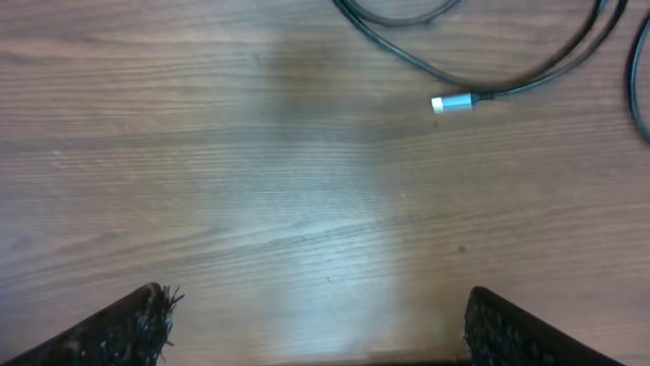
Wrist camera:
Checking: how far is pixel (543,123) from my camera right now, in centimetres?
around 26.3 centimetres
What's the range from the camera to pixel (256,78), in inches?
around 9.6 inches
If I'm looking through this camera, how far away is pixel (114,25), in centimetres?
around 22.5 centimetres
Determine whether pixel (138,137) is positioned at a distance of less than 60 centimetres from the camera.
yes
